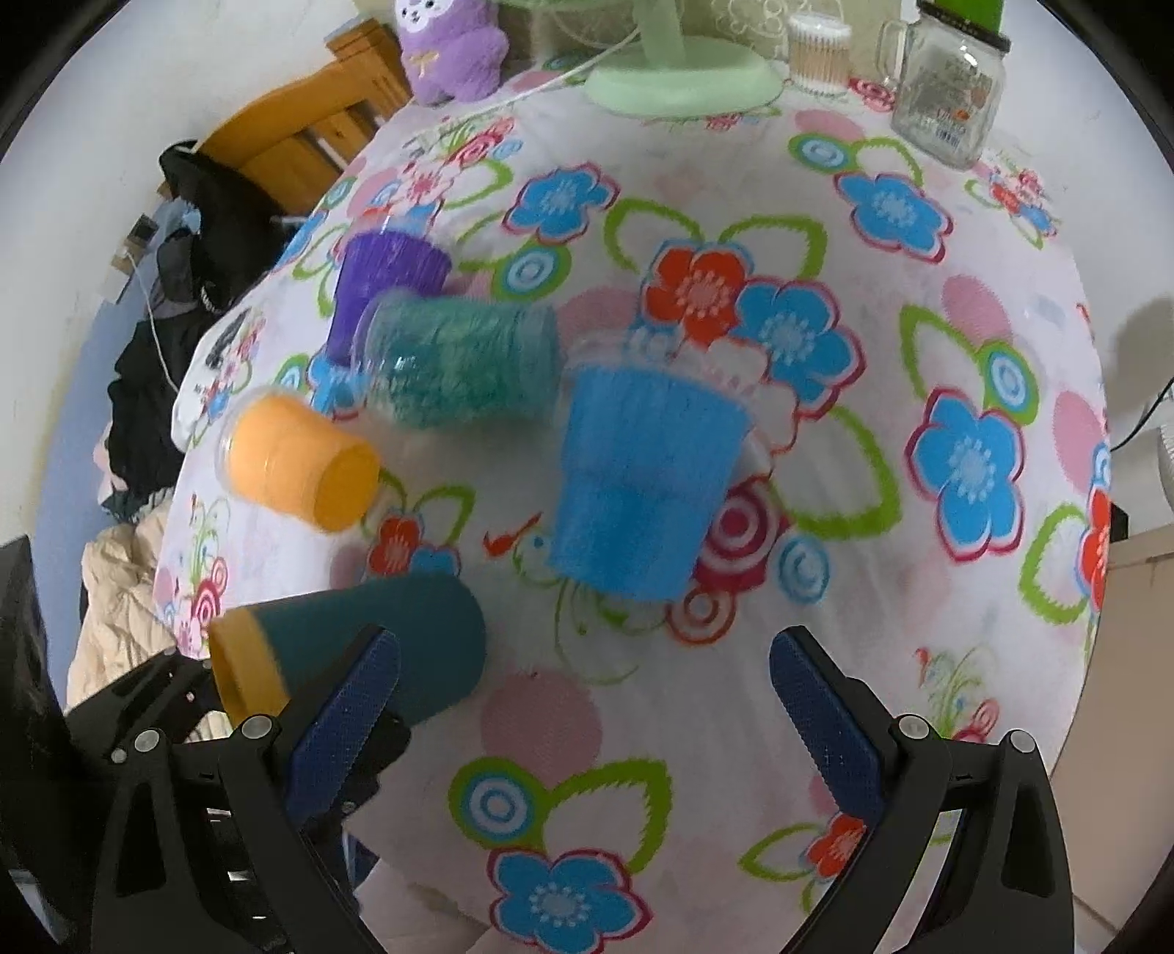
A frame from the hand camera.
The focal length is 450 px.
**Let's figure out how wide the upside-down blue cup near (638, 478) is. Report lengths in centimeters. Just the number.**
5.7

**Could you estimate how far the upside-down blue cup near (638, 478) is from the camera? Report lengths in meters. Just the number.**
0.139

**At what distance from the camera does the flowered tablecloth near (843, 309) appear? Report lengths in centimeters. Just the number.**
18.8

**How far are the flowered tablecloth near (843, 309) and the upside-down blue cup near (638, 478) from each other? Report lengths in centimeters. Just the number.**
15.6

